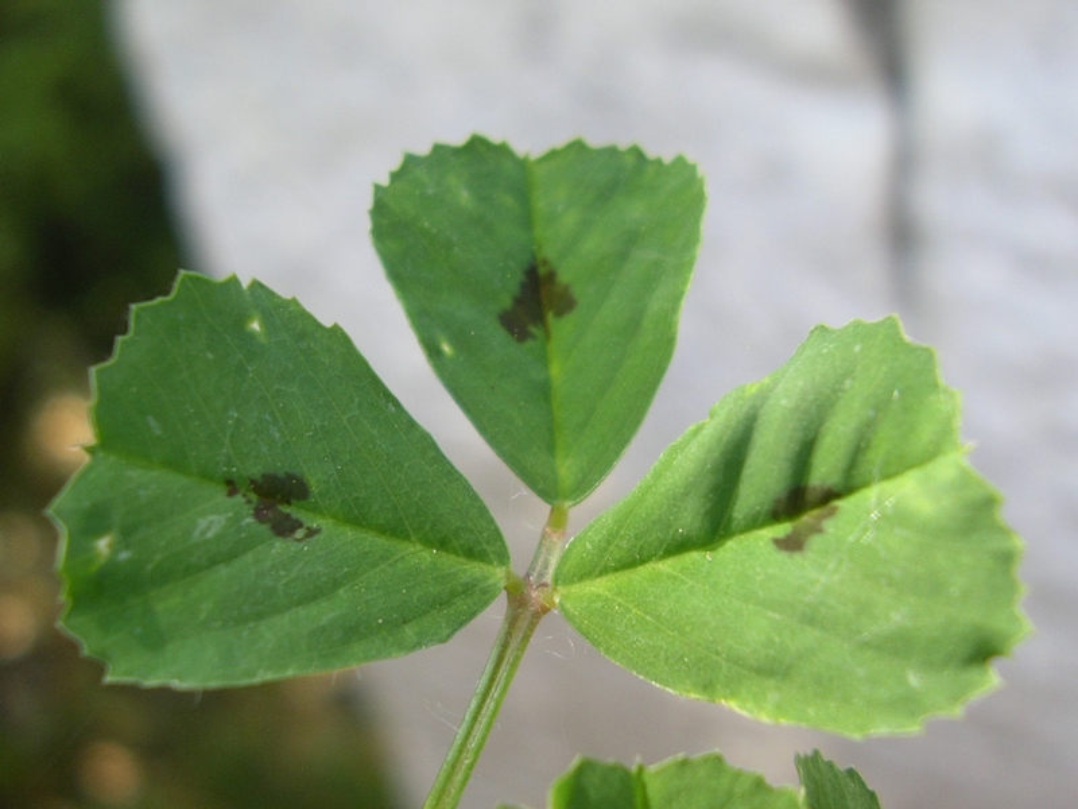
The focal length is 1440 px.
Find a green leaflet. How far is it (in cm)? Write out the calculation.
Pixel: (810, 549)
Opposite edges: (567, 618), (996, 496)
Span in pixels = sqrt((996 - 567)^2 + (618 - 496)^2) = 446 px
Actual span: about 1.8 cm
Depth = focal length * actual span / span in pixels = 1440 * 1.8 / 446 = 5.8 cm
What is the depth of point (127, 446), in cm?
6.0
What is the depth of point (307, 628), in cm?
6.0
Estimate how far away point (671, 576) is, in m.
0.062
